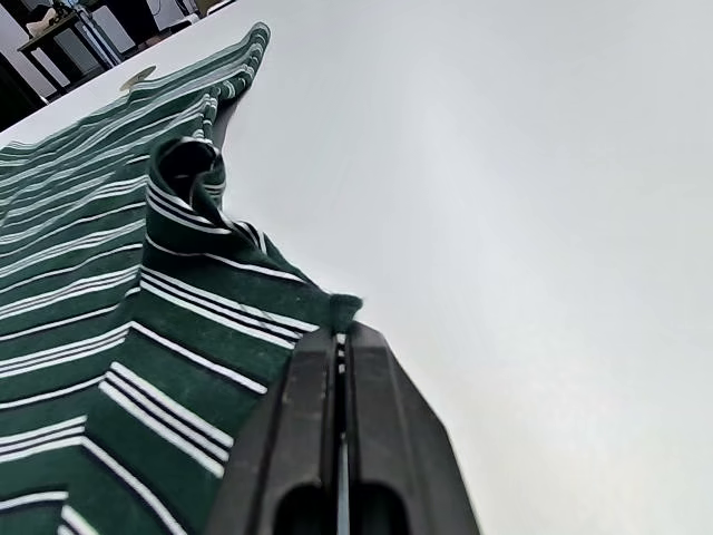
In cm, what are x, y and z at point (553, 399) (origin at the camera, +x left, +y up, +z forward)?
(-5.3, -2.9, 9.0)

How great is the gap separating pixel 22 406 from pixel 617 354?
0.20m

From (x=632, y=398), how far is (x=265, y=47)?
0.40m

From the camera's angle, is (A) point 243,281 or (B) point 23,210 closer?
(A) point 243,281

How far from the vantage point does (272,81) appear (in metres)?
0.28

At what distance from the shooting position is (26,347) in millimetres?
148

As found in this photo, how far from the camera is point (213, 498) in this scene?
0.09 metres

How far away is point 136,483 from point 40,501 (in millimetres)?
33

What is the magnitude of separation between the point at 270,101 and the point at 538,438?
0.27 metres

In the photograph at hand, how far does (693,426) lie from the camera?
79 millimetres

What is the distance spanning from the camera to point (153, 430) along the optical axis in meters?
0.10

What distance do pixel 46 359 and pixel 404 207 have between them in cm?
16.3

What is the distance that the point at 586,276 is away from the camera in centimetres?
10.7

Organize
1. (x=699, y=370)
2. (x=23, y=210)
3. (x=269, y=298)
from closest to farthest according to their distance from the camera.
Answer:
(x=699, y=370)
(x=269, y=298)
(x=23, y=210)

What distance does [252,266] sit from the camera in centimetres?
12.8

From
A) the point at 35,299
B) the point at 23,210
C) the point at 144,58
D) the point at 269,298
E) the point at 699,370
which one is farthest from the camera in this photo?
the point at 144,58

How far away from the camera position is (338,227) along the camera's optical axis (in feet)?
0.50

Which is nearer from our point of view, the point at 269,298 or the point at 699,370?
the point at 699,370

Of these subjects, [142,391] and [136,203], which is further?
[136,203]

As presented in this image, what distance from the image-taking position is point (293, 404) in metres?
0.07

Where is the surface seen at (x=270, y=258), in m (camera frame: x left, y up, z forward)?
(0.035, 0.014, 0.142)

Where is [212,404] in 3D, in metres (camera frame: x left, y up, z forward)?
(0.044, -0.035, 0.106)

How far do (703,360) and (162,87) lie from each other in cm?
40.6
